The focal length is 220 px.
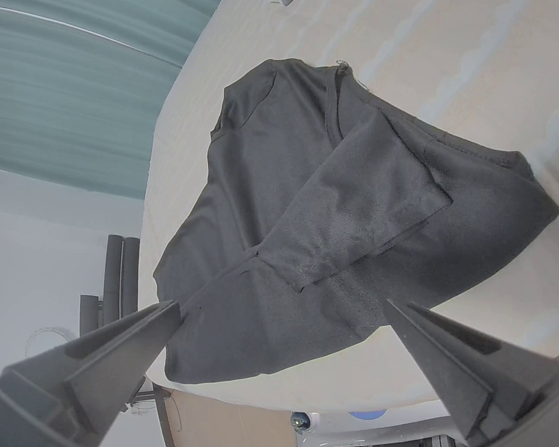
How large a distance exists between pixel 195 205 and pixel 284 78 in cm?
27.4

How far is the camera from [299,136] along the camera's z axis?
0.731 ft

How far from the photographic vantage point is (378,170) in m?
0.15

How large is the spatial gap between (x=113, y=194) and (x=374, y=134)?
2.88 meters

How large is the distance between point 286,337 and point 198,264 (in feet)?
0.73

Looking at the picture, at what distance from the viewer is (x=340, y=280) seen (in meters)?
0.17

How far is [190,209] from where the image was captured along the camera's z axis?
449mm

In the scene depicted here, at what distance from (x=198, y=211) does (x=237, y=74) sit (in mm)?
282

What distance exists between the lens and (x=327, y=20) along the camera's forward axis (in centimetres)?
21.3

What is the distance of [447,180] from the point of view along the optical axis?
0.388 ft

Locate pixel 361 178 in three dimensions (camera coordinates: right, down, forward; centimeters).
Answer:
(6.0, -3.2, 15.6)

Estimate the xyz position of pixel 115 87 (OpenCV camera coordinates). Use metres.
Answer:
(-1.251, -0.988, 1.248)

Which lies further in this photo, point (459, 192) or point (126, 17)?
point (126, 17)

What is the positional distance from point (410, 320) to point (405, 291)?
66 millimetres

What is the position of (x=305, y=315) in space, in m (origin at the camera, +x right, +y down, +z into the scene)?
(0.022, 0.079, 0.187)

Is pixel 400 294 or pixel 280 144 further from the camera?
pixel 280 144

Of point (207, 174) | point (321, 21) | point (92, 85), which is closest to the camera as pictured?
point (321, 21)

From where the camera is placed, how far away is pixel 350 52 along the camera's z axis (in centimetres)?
18.6

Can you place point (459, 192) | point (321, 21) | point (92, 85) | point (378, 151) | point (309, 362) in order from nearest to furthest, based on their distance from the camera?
point (459, 192) → point (378, 151) → point (309, 362) → point (321, 21) → point (92, 85)

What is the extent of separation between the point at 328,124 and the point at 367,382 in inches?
8.64

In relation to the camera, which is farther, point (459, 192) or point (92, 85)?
point (92, 85)

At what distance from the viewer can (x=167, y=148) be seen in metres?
0.77

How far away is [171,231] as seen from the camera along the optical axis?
53.1cm
